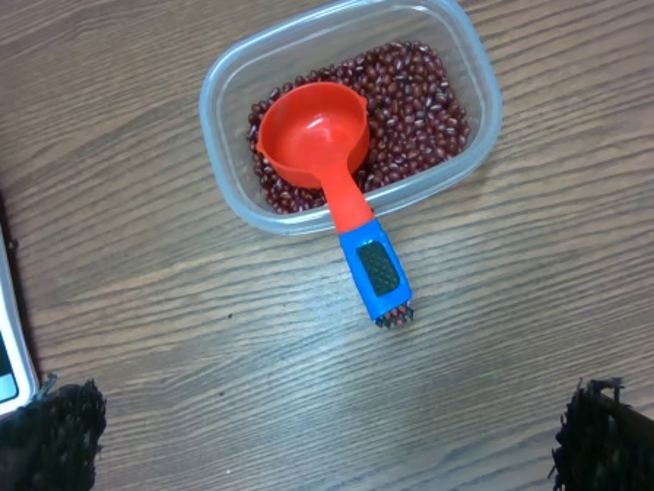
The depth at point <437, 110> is 287 mm.
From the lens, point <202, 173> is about 340 mm away.
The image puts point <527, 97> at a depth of 315 mm.
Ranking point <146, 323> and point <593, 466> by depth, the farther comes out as point <146, 323>.
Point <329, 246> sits 320 mm from the camera.
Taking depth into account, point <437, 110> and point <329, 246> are 111 mm apart.
